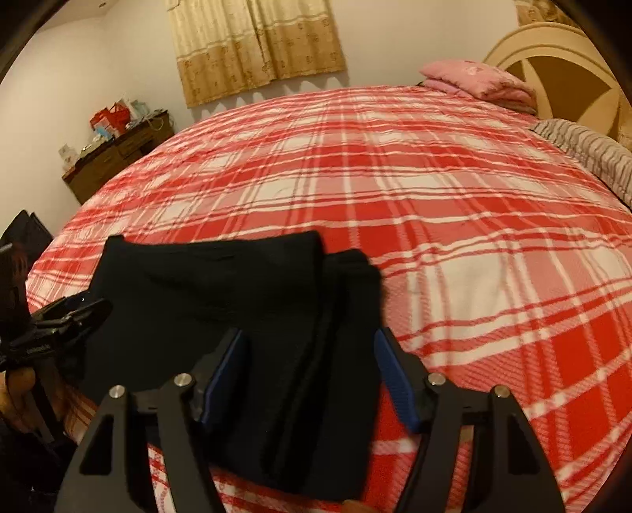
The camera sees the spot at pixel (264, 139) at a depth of 17.9 in.
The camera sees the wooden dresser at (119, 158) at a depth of 56.6 in.
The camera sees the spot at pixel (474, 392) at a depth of 2.6 in.
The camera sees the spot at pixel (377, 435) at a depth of 3.6 in.
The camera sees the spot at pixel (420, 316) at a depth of 5.0 in.
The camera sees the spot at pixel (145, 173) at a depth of 21.8 in.
